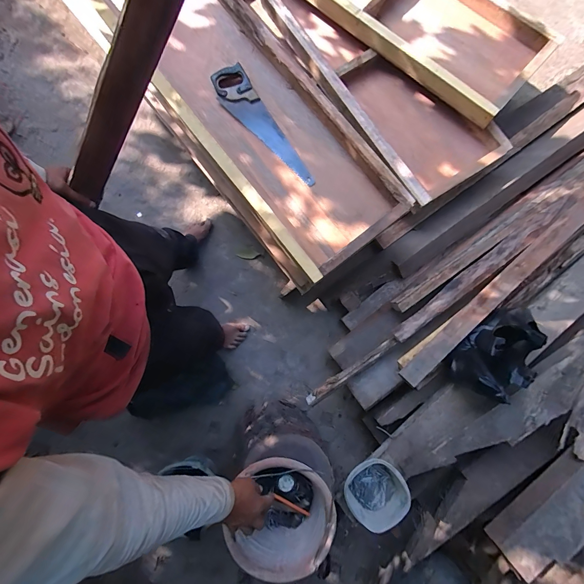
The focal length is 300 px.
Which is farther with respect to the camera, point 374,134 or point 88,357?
point 374,134

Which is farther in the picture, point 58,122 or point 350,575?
point 58,122

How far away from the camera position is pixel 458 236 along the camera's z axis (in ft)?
3.788

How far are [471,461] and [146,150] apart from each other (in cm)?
179.3

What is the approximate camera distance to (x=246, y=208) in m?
1.069

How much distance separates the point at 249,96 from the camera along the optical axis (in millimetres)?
1009

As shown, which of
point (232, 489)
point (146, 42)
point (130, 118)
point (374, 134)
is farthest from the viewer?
point (374, 134)

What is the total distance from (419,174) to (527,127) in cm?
48.9

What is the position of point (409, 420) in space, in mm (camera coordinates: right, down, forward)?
(389, 423, 1000)

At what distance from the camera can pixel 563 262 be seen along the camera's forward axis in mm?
1038

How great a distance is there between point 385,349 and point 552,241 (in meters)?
0.655

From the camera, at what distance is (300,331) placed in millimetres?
1235

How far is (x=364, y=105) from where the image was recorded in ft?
3.899

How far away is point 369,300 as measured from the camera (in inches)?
47.34

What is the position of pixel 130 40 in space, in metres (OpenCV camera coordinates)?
(-0.216, -0.337, 0.405)

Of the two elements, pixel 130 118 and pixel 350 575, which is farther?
pixel 350 575

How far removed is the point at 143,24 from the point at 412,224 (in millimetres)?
1054

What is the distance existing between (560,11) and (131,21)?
1.885 meters

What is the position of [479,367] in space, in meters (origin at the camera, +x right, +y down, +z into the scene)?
(0.533, 0.214, 0.860)

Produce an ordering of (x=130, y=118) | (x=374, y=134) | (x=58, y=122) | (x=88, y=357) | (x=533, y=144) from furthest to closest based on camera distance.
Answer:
(x=58, y=122)
(x=533, y=144)
(x=374, y=134)
(x=130, y=118)
(x=88, y=357)

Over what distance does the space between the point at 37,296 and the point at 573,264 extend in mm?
1409

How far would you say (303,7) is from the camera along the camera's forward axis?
47.58 inches

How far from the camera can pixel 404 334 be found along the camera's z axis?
1.016 meters
